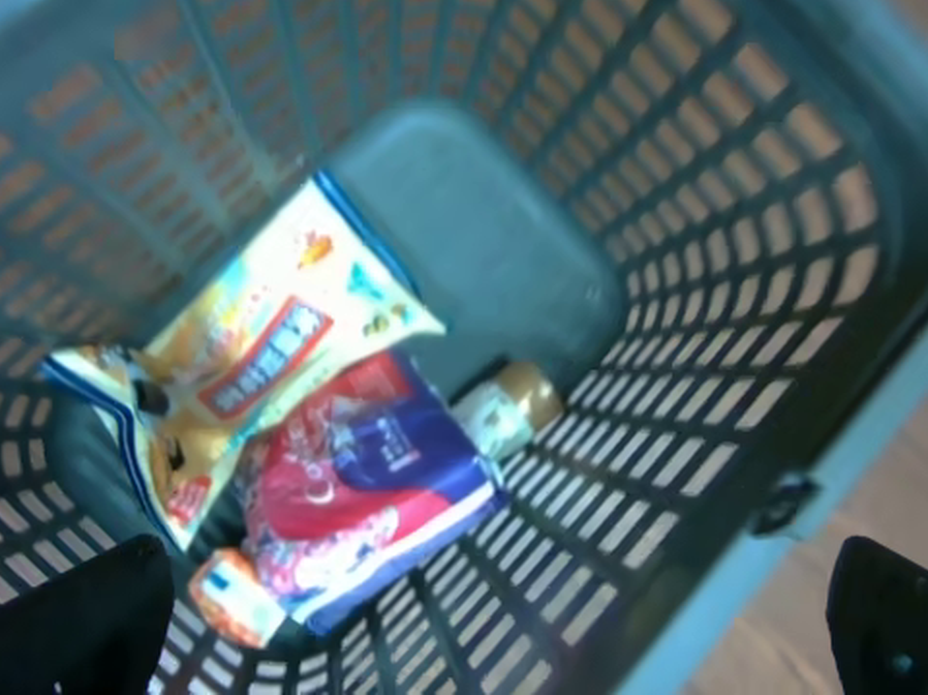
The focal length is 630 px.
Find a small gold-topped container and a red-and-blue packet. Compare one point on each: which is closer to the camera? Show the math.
Small gold-topped container: at (508, 403), depth ≈ 39.8 cm
Red-and-blue packet: at (363, 490), depth ≈ 30.8 cm
Compare the depths: 30.8 < 39.8
Answer: red-and-blue packet
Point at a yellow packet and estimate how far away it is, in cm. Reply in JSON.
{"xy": [252, 337], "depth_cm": 37.8}
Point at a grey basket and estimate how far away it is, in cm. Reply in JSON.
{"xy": [799, 289], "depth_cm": 29.2}
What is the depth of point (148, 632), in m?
0.09
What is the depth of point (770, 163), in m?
0.29
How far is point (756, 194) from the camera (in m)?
0.31
